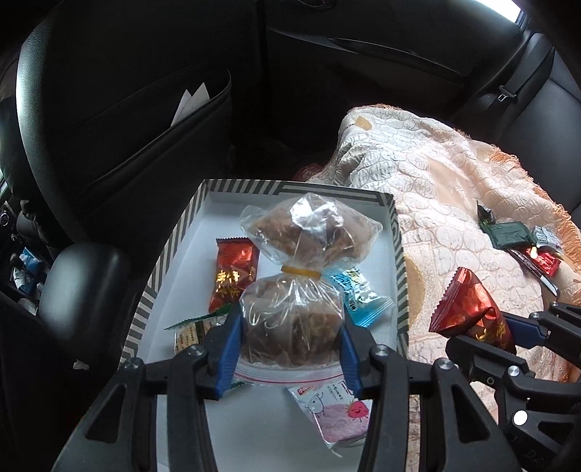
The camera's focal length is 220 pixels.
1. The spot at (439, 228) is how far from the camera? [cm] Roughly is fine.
21 cm
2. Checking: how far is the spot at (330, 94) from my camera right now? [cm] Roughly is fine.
50 cm
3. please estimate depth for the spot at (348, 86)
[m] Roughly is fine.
0.47 m
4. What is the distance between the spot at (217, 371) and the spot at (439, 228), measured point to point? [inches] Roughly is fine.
10 in
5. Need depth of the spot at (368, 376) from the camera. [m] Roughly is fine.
0.07 m
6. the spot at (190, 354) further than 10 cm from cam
no
